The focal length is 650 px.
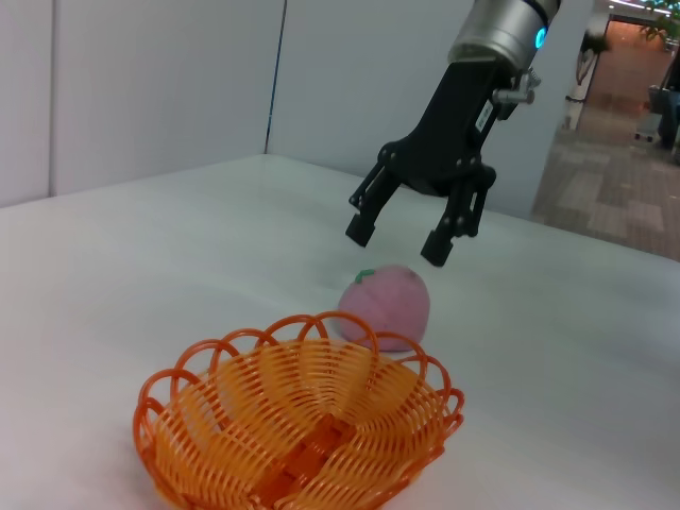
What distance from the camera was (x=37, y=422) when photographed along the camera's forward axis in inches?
11.81

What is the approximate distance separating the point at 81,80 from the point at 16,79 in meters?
0.065

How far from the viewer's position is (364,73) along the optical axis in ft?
2.694

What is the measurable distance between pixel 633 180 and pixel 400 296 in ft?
10.614

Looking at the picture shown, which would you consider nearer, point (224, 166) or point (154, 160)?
point (154, 160)

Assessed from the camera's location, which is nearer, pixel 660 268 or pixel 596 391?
pixel 596 391

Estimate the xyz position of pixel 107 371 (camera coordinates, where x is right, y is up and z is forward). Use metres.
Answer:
(-0.120, -0.060, 0.347)

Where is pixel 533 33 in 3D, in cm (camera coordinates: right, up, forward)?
(13.0, 14.6, 42.3)

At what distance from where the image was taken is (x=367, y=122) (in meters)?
0.839

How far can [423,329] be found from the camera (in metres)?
0.417

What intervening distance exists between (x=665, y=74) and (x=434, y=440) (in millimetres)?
3567

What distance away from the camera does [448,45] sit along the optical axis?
0.778m

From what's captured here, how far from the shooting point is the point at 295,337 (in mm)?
416

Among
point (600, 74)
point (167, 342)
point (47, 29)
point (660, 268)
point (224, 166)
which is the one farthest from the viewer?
point (600, 74)

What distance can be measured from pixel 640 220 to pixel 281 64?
6.917 ft

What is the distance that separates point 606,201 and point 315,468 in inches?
108.19

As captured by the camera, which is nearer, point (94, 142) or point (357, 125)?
point (94, 142)

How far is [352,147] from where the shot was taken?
85.5 cm

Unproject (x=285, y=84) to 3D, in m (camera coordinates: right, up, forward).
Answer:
(-0.063, 0.230, 0.859)

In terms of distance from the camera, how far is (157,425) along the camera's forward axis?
26.2 cm

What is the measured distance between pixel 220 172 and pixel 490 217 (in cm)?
32.7

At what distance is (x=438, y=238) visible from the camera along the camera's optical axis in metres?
0.424

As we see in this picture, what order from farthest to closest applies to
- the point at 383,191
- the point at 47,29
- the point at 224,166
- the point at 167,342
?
1. the point at 224,166
2. the point at 47,29
3. the point at 383,191
4. the point at 167,342
